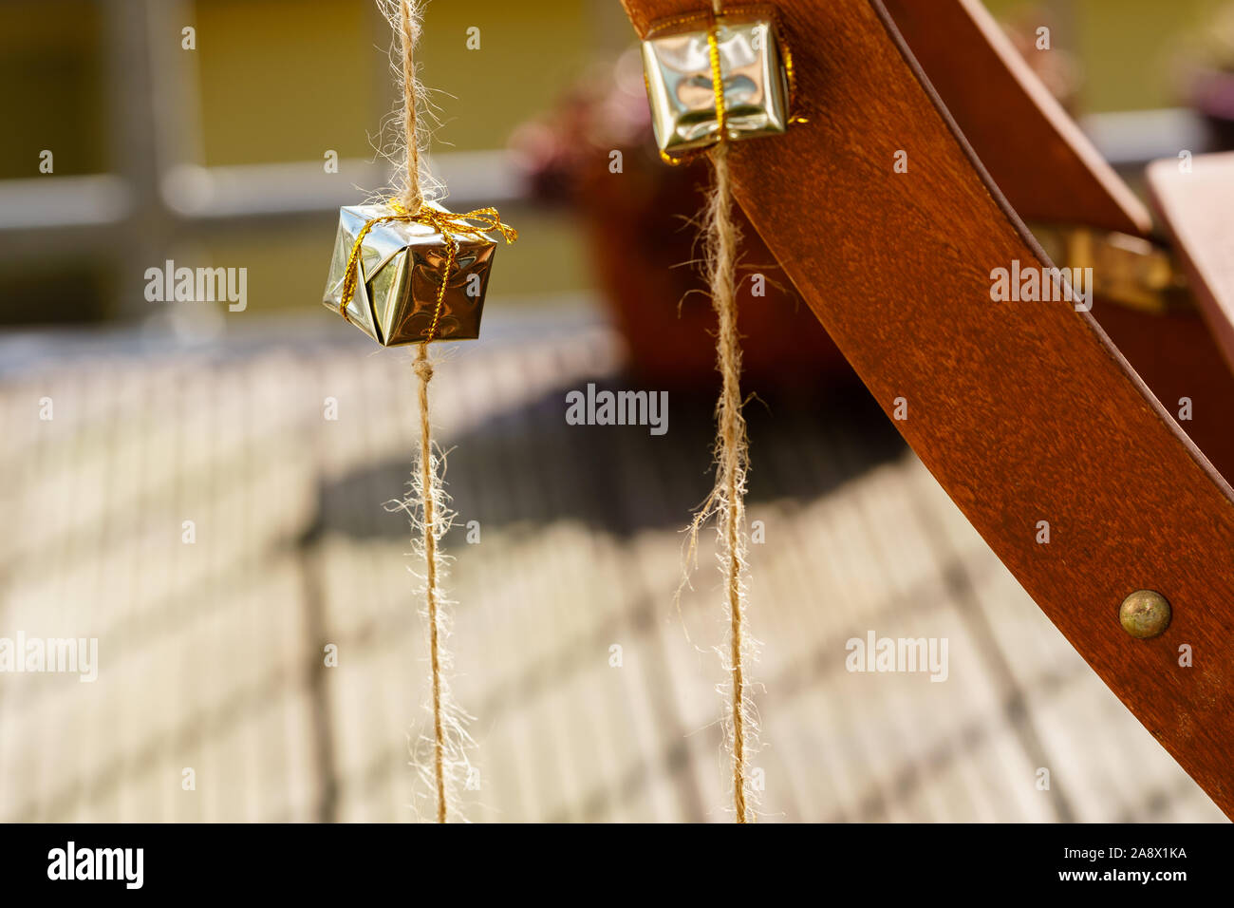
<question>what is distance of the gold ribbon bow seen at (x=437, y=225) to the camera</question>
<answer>~36.3 cm</answer>
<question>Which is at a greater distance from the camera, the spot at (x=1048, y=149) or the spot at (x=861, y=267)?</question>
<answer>the spot at (x=1048, y=149)</answer>
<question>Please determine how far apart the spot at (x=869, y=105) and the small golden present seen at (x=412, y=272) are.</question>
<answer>~8.4 cm</answer>
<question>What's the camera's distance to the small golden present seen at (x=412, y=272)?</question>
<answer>~35.5 cm</answer>
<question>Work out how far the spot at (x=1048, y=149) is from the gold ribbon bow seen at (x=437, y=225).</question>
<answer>~20.3 cm</answer>
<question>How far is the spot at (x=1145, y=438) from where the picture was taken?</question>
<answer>~35.4 cm</answer>
